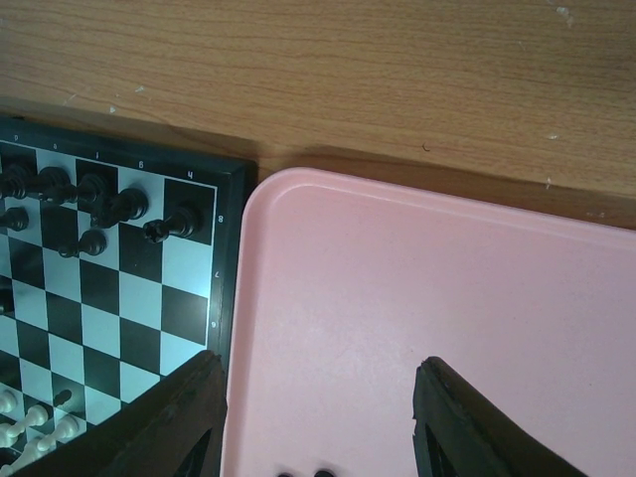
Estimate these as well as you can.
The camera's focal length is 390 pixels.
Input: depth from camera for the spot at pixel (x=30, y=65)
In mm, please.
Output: Roughly 242 millimeters from the viewpoint.
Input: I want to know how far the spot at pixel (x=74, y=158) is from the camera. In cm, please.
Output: Estimated at 22.6 centimeters.
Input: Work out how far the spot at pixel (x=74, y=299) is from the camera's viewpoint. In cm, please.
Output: 25.5 centimeters or so.
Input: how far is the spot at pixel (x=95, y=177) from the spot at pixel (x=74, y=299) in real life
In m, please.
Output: approx 0.091 meters
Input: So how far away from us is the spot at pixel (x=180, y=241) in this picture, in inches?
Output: Its depth is about 8.5 inches.
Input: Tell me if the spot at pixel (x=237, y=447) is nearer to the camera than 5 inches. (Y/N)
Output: N
